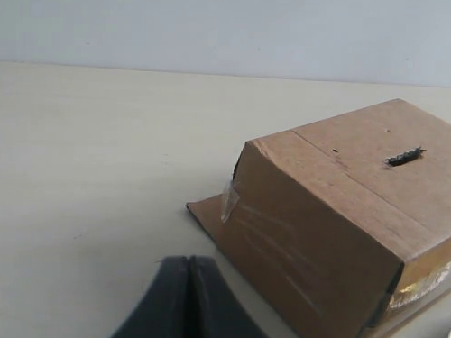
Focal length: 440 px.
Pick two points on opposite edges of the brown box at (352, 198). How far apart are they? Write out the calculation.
Real size ~ 15.8 cm
Edges: (296, 128), (433, 300)
Size in the image = sqrt((433 - 296)**2 + (300 - 128)**2) = 220 px
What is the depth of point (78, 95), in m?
0.570
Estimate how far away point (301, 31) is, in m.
0.660
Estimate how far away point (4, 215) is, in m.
0.374
